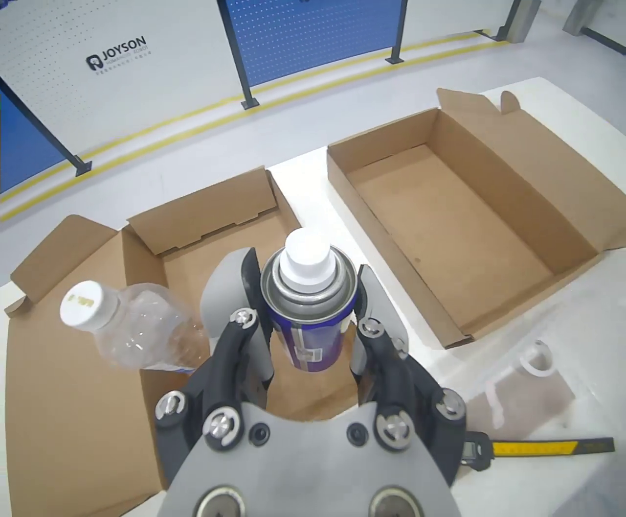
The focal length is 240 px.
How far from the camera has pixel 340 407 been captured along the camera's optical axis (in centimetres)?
23.3

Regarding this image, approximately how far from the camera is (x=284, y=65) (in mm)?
1885

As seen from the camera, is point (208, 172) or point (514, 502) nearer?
point (514, 502)

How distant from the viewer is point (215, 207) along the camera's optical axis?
34.3cm

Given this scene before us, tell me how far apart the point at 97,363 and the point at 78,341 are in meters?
0.051

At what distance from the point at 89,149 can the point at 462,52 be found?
3.458m

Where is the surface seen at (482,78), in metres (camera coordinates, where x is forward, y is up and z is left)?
(1.865, 1.636, -1.510)

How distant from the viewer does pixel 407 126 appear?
380 mm

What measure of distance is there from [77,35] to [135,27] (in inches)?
13.69

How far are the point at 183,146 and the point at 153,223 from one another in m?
1.862

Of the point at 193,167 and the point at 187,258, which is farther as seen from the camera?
the point at 193,167

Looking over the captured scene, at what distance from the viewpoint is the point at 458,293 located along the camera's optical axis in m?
0.305

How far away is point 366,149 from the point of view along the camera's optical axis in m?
0.383

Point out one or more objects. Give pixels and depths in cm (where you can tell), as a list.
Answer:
- cardboard box (206, 215): 34.5 cm
- spray can (308, 338)

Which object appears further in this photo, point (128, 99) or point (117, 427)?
point (128, 99)

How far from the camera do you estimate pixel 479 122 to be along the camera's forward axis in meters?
0.375

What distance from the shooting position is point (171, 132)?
1836 millimetres

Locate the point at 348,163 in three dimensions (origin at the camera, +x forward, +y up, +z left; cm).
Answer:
(39.1, 17.6, -6.9)
